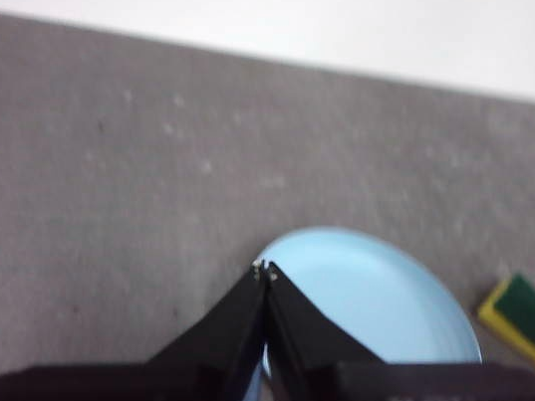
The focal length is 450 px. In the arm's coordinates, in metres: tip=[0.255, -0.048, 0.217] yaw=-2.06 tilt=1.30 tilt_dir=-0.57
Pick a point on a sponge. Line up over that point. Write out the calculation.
Sponge: pixel (534, 324)
Spot straight below the gripper: below the image
Error right in the image ≈ 0.329 m
Error up in the image ≈ 0.185 m
Image right, in the arm's axes = (cos(yaw), sin(yaw)) = (cos(-2.06), sin(-2.06)) = (-0.470, -0.883)
Image up, in the arm's axes = (-sin(yaw), cos(yaw)) = (0.883, -0.470)
Move = error right × image right + error up × image up = 0.329 × (-0.470, -0.883) + 0.185 × (0.883, -0.470) = (0.009, -0.377) m
New position = tip + move = (0.255, -0.048) + (0.009, -0.377) = (0.264, -0.425) m
Length of the move = √(0.009² + (-0.377)²) = 0.377 m
Lined up already (within 0.02 m)? 0.377 ≥ 0.02, so no
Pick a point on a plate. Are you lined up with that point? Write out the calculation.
Plate: pixel (377, 295)
Spot straight below the gripper: below the image
Error right in the image ≈ 0.160 m
Error up in the image ≈ 0.185 m
Image right, in the arm's axes = (cos(yaw), sin(yaw)) = (cos(-2.06), sin(-2.06)) = (-0.470, -0.883)
Image up, in the arm's axes = (-sin(yaw), cos(yaw)) = (0.883, -0.470)
Move = error right × image right + error up × image up = 0.160 × (-0.470, -0.883) + 0.185 × (0.883, -0.470) = (0.088, -0.228) m
New position = tip + move = (0.255, -0.048) + (0.088, -0.228) = (0.343, -0.276) m
Length of the move = √(0.088² + (-0.228)²) = 0.244 m
Lined up (within 0.02 m)? 0.244 ≥ 0.02, so no
